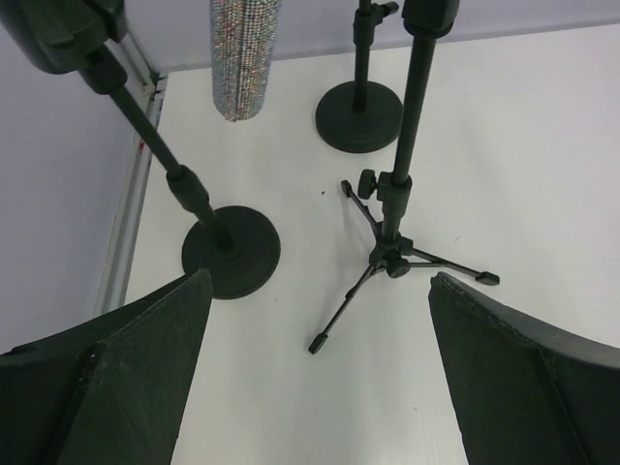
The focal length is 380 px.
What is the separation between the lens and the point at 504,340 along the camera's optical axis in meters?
0.088

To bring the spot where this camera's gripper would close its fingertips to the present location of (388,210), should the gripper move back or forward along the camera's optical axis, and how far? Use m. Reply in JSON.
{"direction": "forward", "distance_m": 0.129}

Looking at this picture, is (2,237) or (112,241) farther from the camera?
(112,241)

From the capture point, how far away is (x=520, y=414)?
3.17 inches

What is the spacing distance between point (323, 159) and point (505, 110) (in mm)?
242

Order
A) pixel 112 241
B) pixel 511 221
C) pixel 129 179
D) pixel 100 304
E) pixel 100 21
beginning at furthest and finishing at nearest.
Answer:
1. pixel 129 179
2. pixel 112 241
3. pixel 100 304
4. pixel 511 221
5. pixel 100 21

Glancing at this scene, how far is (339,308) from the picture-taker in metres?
0.364

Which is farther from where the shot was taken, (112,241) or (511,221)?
(112,241)

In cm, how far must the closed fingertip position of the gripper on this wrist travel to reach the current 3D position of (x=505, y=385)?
7.7

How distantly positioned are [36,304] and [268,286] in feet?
0.763

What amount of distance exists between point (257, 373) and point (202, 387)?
5.3 cm

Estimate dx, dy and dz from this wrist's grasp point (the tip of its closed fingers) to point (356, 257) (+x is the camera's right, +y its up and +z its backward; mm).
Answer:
(44, -7, -257)

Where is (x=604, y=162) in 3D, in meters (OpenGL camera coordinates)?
(0.334, 0.082, -0.432)

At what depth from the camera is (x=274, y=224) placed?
17.10 inches

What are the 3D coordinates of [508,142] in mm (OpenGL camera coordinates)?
(235, 110, -456)

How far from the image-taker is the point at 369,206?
17.02 inches

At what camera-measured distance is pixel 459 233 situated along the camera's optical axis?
0.408 m

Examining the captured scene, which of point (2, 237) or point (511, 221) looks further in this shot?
point (511, 221)

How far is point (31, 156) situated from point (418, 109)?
39.3cm

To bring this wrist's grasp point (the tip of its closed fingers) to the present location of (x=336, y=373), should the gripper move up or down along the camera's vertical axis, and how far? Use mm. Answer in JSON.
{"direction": "down", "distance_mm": 113}

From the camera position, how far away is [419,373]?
0.348 metres

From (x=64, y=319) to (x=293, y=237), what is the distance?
0.265 metres

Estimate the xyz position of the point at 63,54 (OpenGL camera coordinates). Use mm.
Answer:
(-107, 76, -159)

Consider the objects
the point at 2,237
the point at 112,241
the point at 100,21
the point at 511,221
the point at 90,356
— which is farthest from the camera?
the point at 112,241

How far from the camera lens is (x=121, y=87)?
8.22 inches

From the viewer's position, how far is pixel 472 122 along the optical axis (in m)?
0.475

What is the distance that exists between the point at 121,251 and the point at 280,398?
0.261 m
